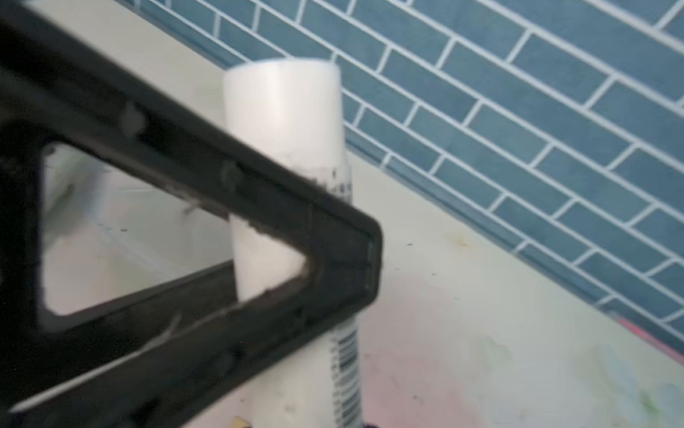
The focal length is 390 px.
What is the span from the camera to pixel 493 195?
21.54 inches

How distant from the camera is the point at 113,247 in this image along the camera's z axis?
0.34m

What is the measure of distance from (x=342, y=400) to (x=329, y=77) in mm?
59

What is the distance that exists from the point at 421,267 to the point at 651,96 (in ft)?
0.89

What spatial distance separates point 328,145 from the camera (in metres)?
0.07

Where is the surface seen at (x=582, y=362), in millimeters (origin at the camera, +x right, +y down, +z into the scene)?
(261, 153, 457)

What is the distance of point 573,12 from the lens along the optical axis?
1.335 feet

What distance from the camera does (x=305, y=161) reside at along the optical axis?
0.236 ft

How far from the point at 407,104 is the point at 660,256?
0.34 m

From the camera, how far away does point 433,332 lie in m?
0.41

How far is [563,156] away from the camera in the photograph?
48.3 cm

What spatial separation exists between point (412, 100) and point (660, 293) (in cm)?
37.8

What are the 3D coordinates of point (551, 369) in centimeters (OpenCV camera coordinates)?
(21.8, 15.4, 43.5)

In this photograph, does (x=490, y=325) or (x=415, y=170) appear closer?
(x=490, y=325)

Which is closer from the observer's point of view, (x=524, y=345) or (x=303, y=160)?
(x=303, y=160)

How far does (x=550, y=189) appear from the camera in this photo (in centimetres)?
51.2

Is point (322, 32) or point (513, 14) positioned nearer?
point (513, 14)
